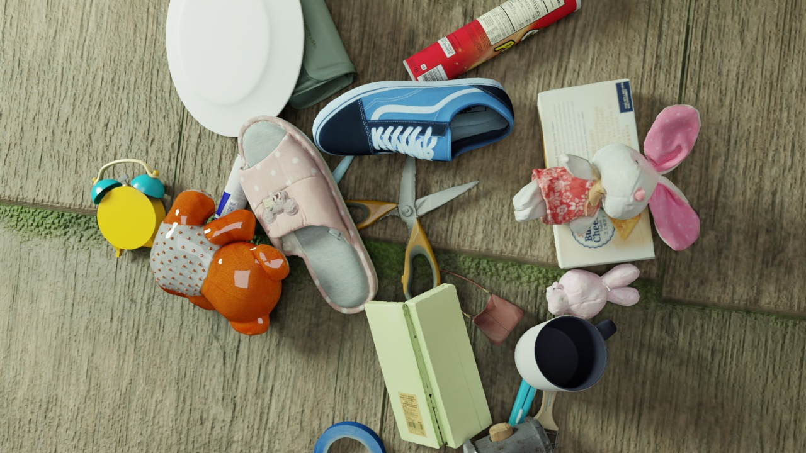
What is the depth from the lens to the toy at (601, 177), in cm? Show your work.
Edges: (514, 215), (698, 215)
Actual size across the line of sight ≈ 19.3 cm
Size in pixels = 698 - 514 = 184 px
Focal length ≈ 580 px
Distance from the camera = focal length · actual size / size in pixels = 580 · 19.3 / 184 = 60.8 cm
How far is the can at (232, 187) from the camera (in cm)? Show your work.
Edges: (238, 155), (215, 218)
Actual size across the line of sight ≈ 8.8 cm
Size in pixels = √((238 - 215)² + (218 - 155)²) = 67 px
Distance from the camera = focal length · actual size / size in pixels = 580 · 8.8 / 67 = 76.2 cm
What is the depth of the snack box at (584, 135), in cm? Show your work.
Edges: (583, 84), (607, 264)
Actual size across the line of sight ≈ 21.3 cm
Size in pixels = √((607 - 583)² + (264 - 84)²) = 182 px
Distance from the camera = focal length · actual size / size in pixels = 580 · 21.3 / 182 = 67.9 cm
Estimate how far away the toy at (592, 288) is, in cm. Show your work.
Edges: (547, 301), (637, 291)
Actual size across the line of sight ≈ 10.8 cm
Size in pixels = √((637 - 547)² + (301 - 291)²) = 91 px
Distance from the camera = focal length · actual size / size in pixels = 580 · 10.8 / 91 = 68.8 cm
